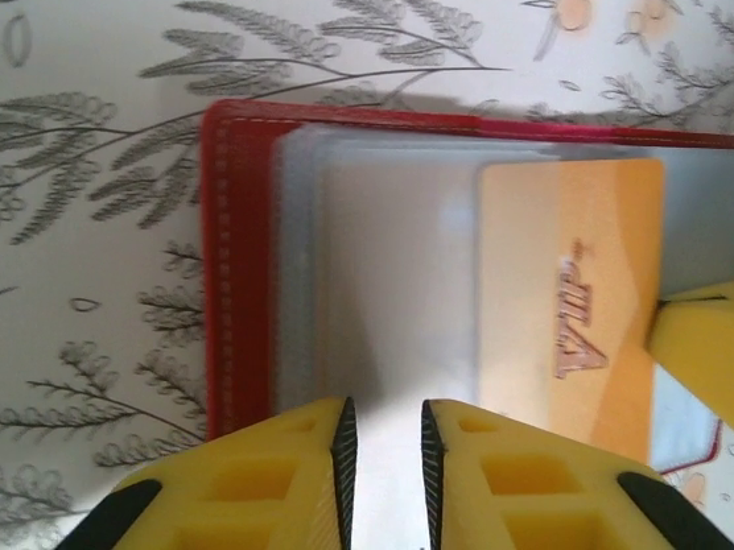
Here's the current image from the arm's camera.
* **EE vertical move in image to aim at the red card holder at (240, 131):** up
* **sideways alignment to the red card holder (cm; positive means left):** 2.7
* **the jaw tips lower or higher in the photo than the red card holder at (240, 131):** lower
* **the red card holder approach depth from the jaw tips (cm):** 2.2
